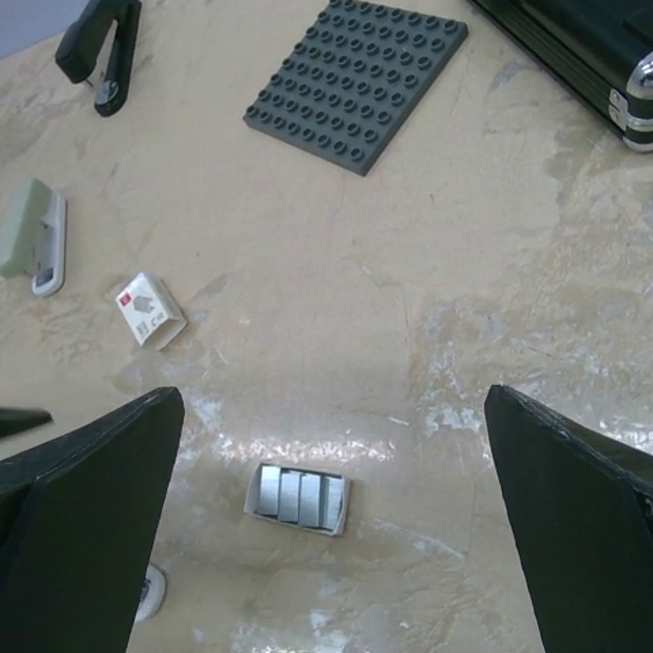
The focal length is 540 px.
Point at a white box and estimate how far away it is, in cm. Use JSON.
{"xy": [148, 306], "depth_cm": 38.2}
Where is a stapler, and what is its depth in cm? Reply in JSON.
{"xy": [97, 48], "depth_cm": 49.3}
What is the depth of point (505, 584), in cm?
25.0
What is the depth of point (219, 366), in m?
0.359
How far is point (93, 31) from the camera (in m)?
0.492
